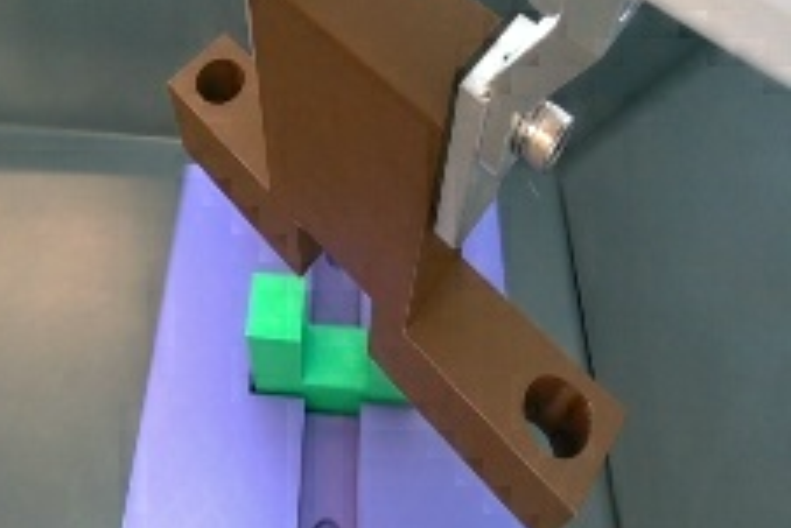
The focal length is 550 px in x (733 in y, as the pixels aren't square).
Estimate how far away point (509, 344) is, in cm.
16.3
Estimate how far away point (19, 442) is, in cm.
36.6
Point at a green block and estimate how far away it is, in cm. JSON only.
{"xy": [274, 319], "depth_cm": 29.7}
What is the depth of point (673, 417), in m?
0.347
